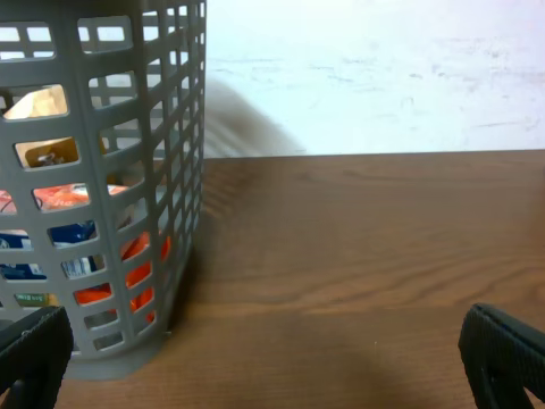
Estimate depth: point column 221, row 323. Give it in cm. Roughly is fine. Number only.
32

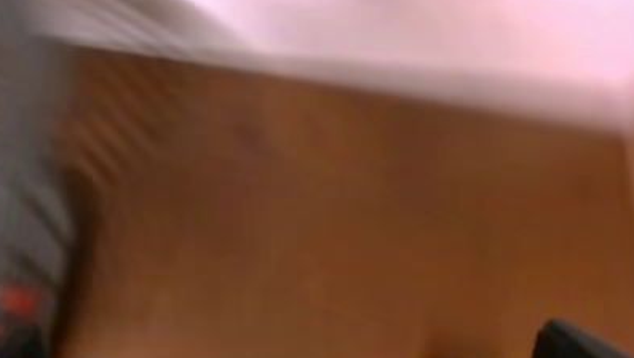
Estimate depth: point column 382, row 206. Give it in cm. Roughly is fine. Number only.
55

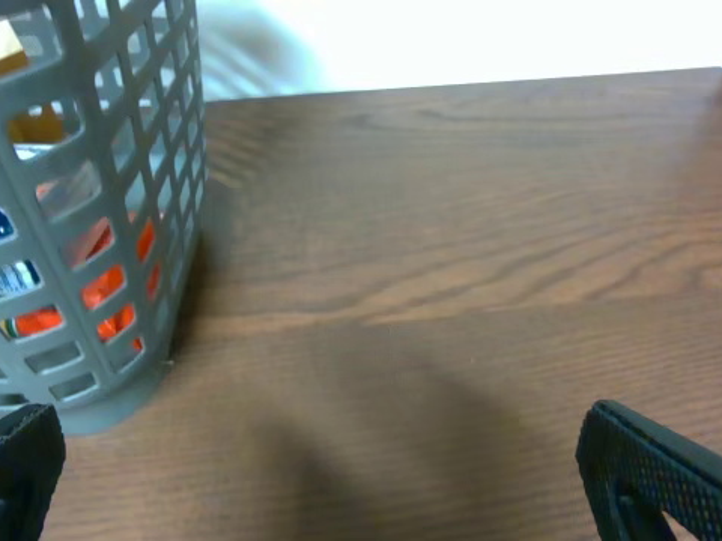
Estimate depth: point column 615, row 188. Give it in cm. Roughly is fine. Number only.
42

